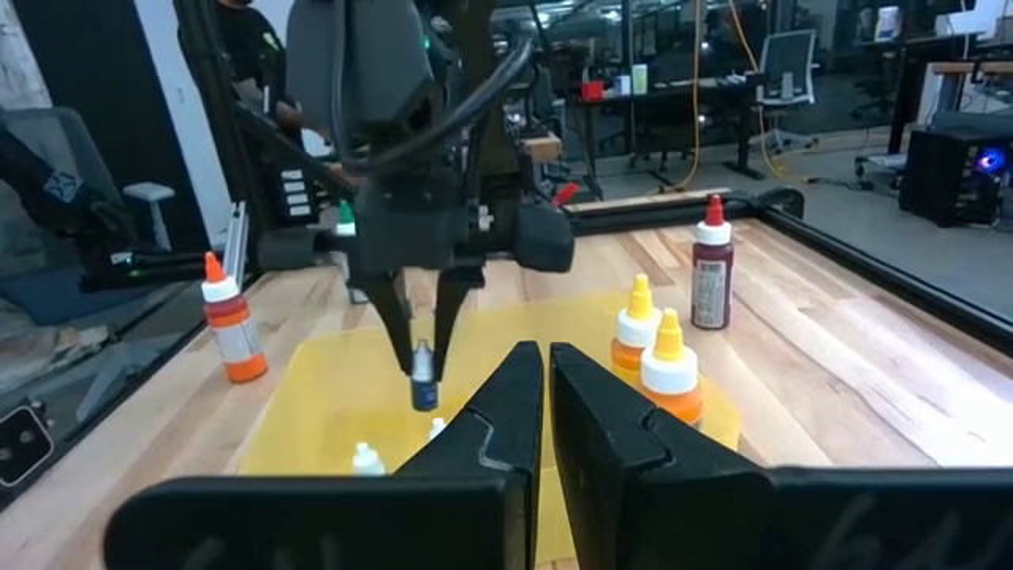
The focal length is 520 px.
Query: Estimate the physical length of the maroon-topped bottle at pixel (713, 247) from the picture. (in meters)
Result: Estimated 0.119 m.
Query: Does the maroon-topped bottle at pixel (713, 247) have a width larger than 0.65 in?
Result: Yes
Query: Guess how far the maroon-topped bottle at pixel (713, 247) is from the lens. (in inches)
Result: Estimated at 17.6 in.
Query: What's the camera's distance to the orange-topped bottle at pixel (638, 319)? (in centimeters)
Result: Maybe 29.4 cm.
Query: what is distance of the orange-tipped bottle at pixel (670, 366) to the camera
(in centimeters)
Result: The camera is 24.8 cm from the orange-tipped bottle at pixel (670, 366).
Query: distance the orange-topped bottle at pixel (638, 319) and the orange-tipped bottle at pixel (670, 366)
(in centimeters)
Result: approx 5.0 cm
